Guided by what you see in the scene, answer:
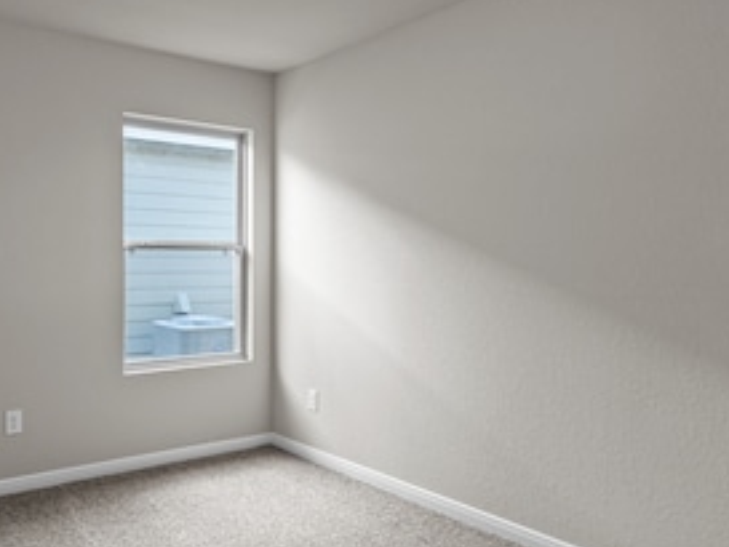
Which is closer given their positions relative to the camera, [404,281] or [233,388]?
[404,281]

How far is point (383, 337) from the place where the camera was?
3.86 meters

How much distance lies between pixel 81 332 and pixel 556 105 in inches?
102

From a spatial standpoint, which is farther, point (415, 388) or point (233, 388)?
point (233, 388)

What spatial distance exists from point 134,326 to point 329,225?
126 cm

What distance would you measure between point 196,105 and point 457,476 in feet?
8.22

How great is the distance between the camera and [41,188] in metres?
3.55

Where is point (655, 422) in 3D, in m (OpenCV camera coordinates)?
(1.02, 0.53, 2.78)

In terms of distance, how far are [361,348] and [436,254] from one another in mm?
742

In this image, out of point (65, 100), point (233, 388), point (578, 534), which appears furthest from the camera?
point (233, 388)

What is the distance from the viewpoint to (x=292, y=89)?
4.40m

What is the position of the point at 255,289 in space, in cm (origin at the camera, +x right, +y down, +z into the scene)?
(-72, 9, 448)

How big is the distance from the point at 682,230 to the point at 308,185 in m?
2.19

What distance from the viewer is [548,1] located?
10.1 ft

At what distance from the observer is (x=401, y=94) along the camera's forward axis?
3727 mm

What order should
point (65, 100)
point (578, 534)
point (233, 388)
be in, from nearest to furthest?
point (578, 534), point (65, 100), point (233, 388)

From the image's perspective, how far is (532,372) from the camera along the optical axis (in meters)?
3.16

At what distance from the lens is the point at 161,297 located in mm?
4156

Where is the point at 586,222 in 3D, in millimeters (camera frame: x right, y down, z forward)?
(841, -205, 2973)

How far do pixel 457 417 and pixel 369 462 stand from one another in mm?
705

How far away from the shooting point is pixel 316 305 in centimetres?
427

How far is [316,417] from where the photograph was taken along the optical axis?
4283 mm
